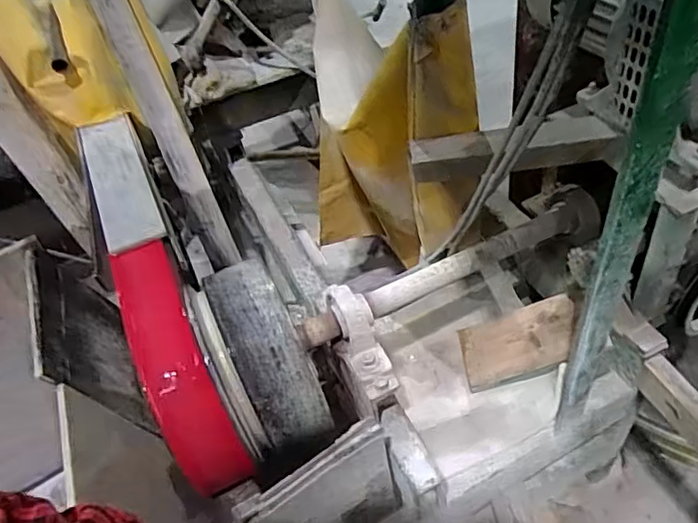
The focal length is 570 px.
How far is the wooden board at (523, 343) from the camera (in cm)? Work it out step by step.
Edges: (464, 365), (574, 325)
Actual span: about 20.2 cm
Apparent span = sqrt((574 - 464)^2 + (365 - 325)^2) = 117 px
Distance from the camera = focal length * actual span / apparent span = 570 * 20.2 / 117 = 98.4 cm
